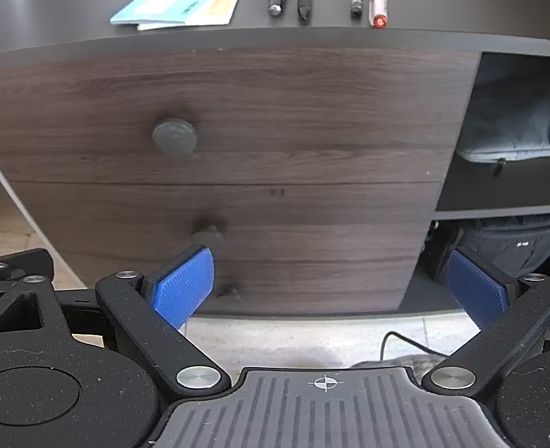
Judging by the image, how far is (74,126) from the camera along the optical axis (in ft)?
1.551

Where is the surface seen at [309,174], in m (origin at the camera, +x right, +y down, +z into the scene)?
(0.042, -0.059, 0.517)

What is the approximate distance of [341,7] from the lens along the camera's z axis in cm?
37.1

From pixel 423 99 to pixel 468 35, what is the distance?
0.286ft

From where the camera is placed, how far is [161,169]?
526 millimetres

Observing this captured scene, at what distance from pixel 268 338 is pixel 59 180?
529 millimetres

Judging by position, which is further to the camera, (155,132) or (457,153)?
(457,153)

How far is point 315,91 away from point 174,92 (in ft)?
0.474

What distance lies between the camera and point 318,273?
728mm

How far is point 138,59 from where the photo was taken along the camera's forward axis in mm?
390

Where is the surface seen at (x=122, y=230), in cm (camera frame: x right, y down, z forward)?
(-23.9, 1.4, 65.0)

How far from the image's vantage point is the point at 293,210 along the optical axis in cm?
58.1

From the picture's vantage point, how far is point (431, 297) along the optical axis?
85.9 cm

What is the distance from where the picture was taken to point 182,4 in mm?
385

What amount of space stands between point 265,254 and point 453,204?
0.977 feet

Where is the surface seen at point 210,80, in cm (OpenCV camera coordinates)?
(-6.6, -13.9, 40.7)

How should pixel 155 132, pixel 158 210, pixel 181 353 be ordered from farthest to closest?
pixel 158 210, pixel 155 132, pixel 181 353

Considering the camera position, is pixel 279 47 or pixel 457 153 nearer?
pixel 279 47

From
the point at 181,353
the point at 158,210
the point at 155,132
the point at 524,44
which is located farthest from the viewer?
the point at 158,210

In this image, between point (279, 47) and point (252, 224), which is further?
point (252, 224)

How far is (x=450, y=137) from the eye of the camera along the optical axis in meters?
0.457

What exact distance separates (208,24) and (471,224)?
54.4 cm

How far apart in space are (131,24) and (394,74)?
26.6 cm
